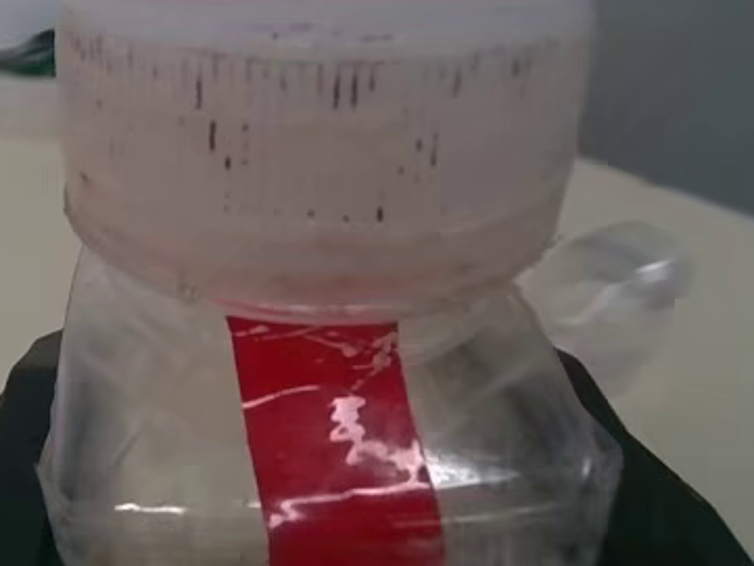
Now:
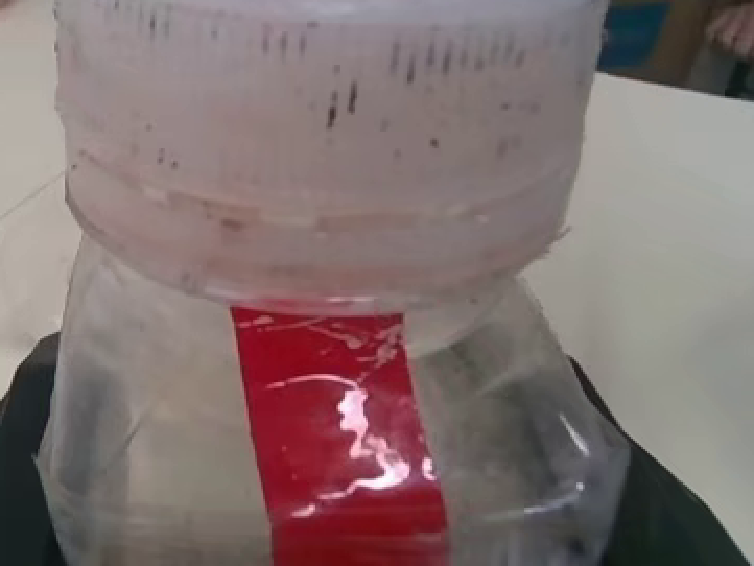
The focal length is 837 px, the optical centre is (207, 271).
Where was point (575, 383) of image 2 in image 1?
on the gripper
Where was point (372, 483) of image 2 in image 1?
moved
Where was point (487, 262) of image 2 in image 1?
on the gripper
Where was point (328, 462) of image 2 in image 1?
moved
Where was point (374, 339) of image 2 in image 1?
moved
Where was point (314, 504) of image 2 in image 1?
moved
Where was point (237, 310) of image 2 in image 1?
moved
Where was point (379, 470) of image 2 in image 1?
moved
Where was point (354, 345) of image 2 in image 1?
moved
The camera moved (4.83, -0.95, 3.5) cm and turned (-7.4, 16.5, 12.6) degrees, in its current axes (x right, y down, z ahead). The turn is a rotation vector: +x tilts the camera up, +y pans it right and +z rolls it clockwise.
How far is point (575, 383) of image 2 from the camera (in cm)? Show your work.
In image 1: it moves with the camera, so can't triangulate
Depth by eye: about 6.9 cm
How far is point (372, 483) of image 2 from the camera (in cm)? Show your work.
In image 1: it moved, so can't triangulate
Depth by eye: about 5.7 cm
